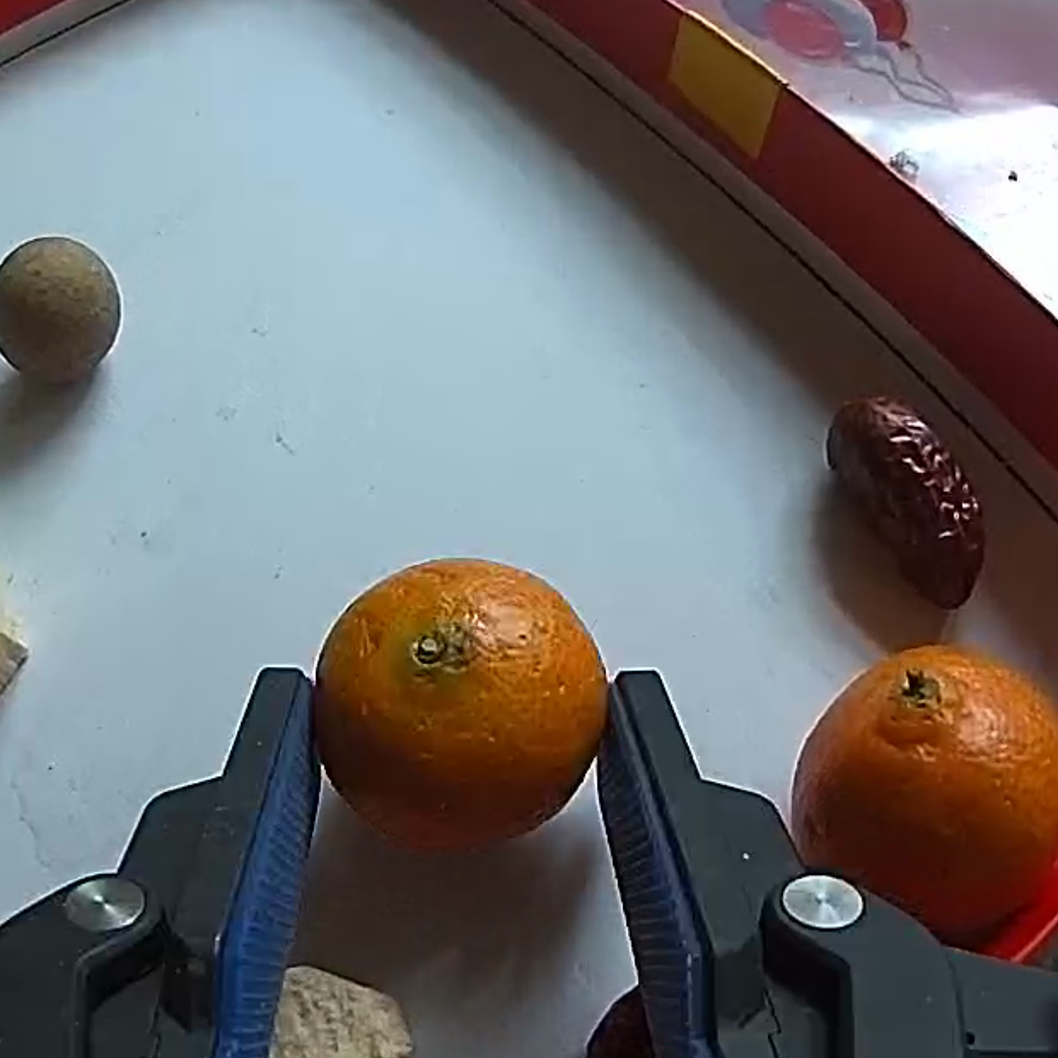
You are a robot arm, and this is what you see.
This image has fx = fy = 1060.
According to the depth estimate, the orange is 0.107 m from the camera.
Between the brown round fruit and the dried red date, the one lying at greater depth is the brown round fruit.
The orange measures 0.032 m across.
